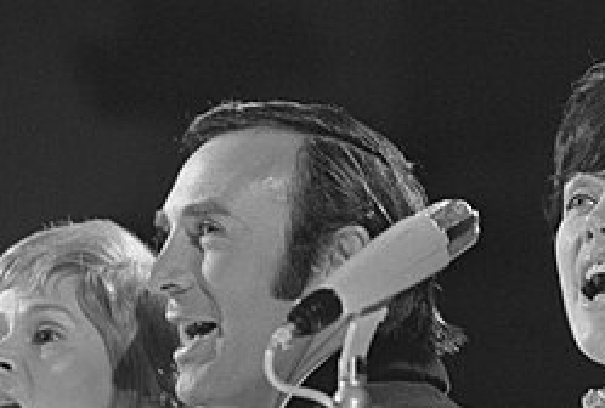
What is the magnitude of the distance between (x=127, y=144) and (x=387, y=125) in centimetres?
42

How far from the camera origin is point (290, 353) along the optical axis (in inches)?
252

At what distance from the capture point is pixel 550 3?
272 inches

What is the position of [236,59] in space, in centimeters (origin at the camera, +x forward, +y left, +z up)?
(722, 9, 20)

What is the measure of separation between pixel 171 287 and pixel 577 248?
68cm

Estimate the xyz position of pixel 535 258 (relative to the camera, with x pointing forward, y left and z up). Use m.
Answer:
(6.61, -0.30, -0.07)

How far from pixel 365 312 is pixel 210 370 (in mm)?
1030

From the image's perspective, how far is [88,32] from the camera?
291 inches

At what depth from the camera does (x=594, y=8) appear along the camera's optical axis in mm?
6833

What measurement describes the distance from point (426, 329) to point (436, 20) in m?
0.58

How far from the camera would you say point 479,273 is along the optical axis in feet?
21.9

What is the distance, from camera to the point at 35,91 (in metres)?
7.39

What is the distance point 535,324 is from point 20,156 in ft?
3.51

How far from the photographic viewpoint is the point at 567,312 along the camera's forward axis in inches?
254

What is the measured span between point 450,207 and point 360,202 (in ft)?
2.63

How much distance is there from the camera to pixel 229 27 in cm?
725

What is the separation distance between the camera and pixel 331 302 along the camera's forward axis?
5.44 m

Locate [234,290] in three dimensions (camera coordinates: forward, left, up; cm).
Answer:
(674, 9, -11)
